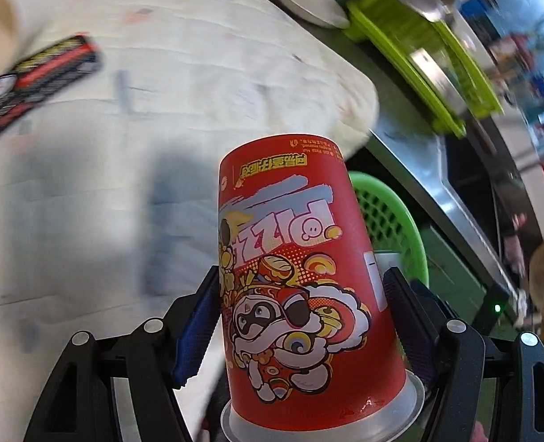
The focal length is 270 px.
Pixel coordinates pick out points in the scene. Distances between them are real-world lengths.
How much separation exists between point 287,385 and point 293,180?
0.226ft

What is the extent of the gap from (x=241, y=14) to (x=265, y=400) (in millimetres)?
389

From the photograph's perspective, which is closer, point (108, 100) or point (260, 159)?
point (260, 159)

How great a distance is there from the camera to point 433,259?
571mm

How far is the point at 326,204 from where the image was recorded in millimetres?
93

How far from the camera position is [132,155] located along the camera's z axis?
180mm

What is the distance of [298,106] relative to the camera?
11.09 inches

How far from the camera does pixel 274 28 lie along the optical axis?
30.8cm

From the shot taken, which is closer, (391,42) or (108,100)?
(108,100)

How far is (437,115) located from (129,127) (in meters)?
0.599

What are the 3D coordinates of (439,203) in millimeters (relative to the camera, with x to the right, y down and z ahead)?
(310, -29, 441)

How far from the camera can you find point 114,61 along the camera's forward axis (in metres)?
0.184

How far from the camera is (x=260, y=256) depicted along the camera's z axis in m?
0.089

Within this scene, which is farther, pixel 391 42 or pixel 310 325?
pixel 391 42

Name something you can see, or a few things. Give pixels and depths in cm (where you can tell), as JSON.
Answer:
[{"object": "white quilted cloth", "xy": [170, 47], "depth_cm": 21.8}, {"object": "basket", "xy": [388, 211], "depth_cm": 42.6}, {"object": "black-and-red wrapper", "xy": [37, 84]}, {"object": "red printed paper cup", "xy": [286, 202], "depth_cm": 9.3}]

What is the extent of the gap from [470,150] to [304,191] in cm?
98.9

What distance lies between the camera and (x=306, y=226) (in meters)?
0.090

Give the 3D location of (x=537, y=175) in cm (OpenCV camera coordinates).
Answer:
(106.9, -16.3, 71.0)
